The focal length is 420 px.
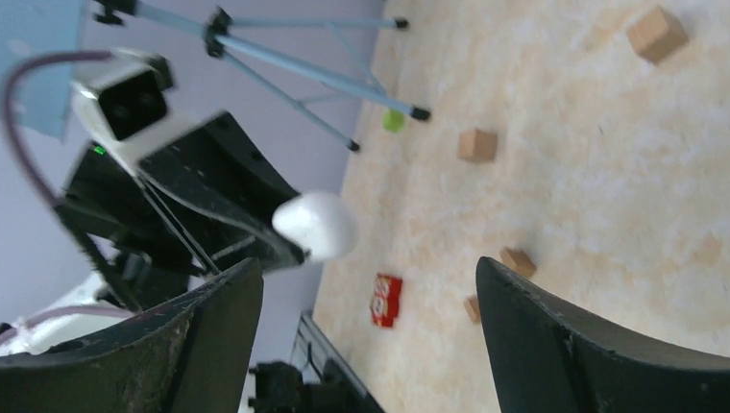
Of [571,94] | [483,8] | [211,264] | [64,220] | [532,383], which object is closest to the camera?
[532,383]

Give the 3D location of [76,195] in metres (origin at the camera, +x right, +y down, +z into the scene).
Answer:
(-0.217, -0.008, 0.319)

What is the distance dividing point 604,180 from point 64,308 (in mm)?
495

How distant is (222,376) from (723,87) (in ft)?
1.077

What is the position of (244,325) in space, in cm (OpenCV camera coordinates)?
(-3.6, 3.6, 12.7)

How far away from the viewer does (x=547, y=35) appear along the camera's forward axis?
414mm

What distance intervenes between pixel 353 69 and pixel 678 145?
2.344 ft

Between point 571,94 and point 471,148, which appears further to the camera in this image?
point 471,148

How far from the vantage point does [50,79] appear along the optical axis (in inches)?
21.68

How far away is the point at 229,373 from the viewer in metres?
0.114

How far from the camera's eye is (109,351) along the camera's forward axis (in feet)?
0.229

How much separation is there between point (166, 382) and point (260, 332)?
0.869 meters

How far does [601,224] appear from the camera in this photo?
31.4 cm

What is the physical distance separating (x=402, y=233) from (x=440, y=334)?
0.167 meters

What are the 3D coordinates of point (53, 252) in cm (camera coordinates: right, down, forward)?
(-53.3, 7.8, 72.3)

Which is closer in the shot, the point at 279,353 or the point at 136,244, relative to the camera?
the point at 136,244

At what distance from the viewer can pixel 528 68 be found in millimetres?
426

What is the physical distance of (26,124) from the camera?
1.885ft

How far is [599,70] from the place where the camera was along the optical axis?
13.59 inches

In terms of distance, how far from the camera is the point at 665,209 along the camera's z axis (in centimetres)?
27.3

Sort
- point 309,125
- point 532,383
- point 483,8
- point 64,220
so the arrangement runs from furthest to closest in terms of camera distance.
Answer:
point 309,125 → point 483,8 → point 64,220 → point 532,383

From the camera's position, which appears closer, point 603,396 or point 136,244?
point 603,396

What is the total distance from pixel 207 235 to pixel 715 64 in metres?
0.353
